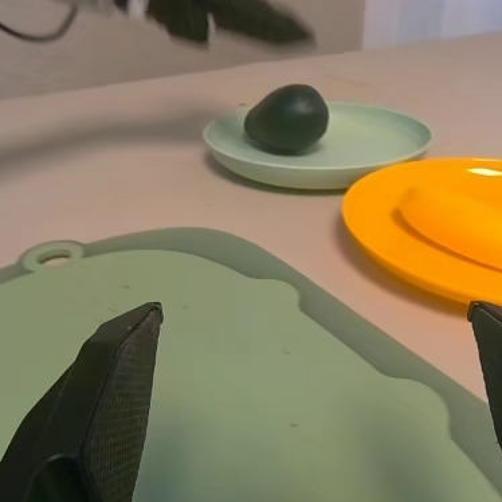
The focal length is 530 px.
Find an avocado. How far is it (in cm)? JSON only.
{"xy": [286, 122], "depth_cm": 38.8}
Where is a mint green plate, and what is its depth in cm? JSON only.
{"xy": [367, 138], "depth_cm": 45.3}
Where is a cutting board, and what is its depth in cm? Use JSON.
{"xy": [301, 430], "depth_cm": 19.3}
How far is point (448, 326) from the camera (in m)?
0.248
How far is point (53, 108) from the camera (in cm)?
53.3
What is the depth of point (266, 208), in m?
0.351
